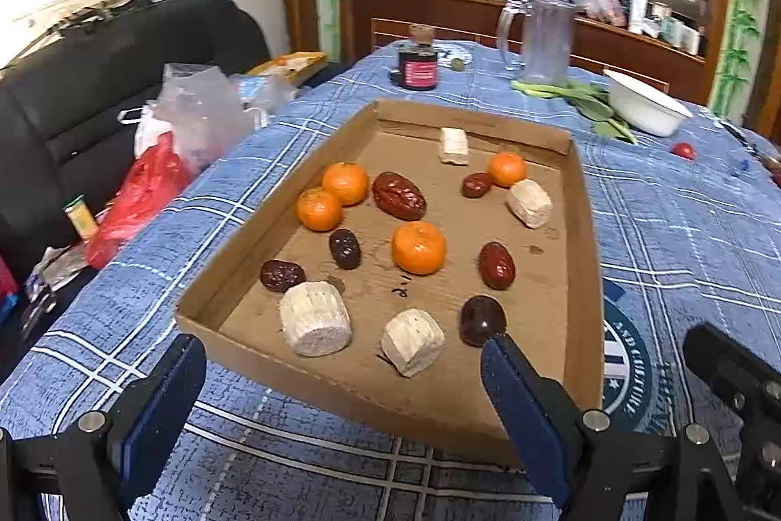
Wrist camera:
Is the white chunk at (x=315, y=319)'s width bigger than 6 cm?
no
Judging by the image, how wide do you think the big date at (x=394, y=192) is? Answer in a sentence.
My estimate is 2.8 cm.
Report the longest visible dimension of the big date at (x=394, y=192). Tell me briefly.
About 4.3 cm, I think.
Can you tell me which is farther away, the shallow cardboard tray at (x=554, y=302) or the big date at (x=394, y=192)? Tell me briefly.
The big date.
